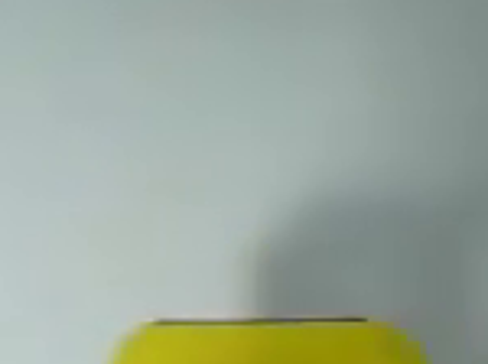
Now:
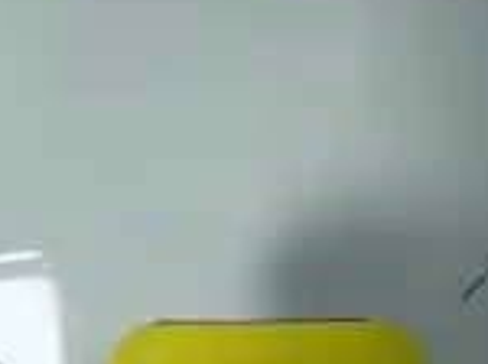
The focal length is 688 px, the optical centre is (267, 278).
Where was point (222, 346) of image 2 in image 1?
moved
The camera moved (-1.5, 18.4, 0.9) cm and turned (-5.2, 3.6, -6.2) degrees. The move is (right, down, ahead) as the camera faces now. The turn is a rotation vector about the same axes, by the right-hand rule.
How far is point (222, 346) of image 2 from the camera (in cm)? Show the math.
In image 1: it moved, so can't triangulate
Estimated depth ≈ 9.6 cm
